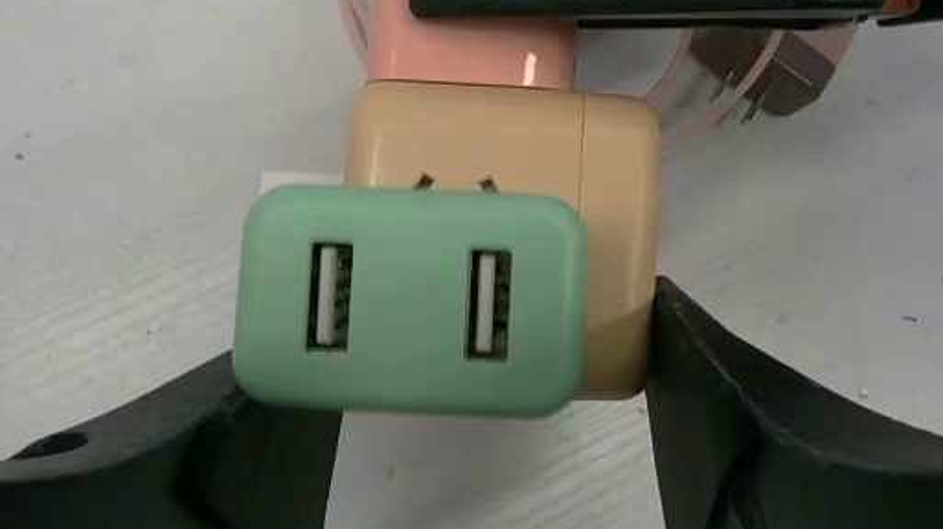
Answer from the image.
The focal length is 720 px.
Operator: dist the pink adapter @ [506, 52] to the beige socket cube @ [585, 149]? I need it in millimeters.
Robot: 25 mm
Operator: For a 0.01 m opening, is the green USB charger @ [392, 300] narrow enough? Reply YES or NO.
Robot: NO
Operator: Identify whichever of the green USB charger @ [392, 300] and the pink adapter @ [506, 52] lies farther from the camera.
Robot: the pink adapter
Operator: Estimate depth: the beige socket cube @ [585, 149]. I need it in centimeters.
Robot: 12.8 cm
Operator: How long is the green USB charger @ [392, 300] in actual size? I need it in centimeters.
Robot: 4.0 cm
